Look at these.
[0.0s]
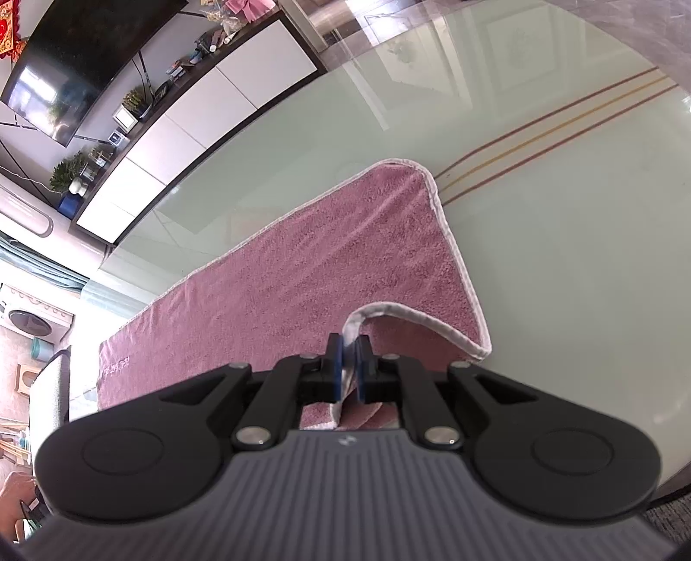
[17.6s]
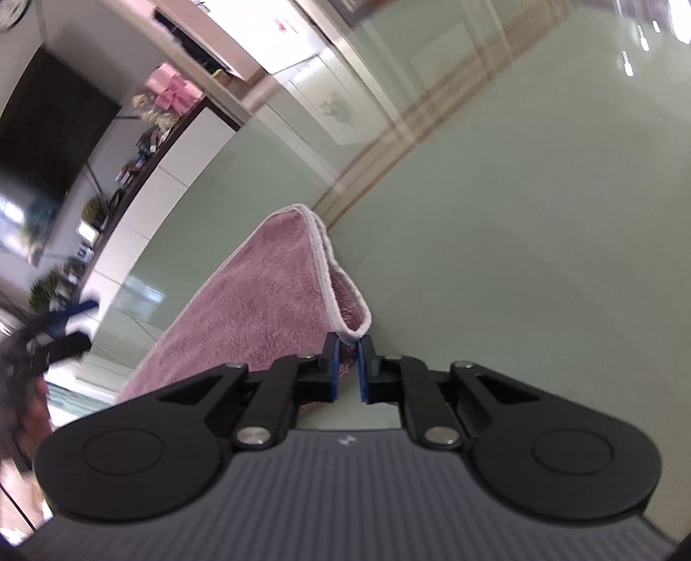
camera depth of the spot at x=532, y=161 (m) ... 0.140
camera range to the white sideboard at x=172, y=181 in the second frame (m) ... 1.375
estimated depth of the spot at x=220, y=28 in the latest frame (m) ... 1.790
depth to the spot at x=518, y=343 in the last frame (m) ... 0.112
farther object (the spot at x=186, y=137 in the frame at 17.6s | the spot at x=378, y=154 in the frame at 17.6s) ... spot at x=186, y=137 in the frame at 17.6s
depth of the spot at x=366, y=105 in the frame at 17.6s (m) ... 0.251
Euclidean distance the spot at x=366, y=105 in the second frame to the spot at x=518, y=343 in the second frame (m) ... 0.227
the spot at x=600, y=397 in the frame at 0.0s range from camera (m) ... 0.148
